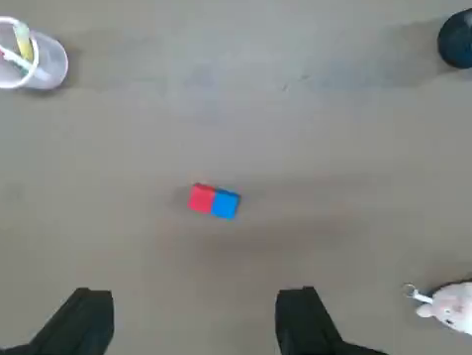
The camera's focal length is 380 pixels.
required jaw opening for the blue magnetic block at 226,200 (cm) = 4
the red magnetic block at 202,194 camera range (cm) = 58
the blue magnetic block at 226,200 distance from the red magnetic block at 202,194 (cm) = 4
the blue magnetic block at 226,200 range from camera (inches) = 23
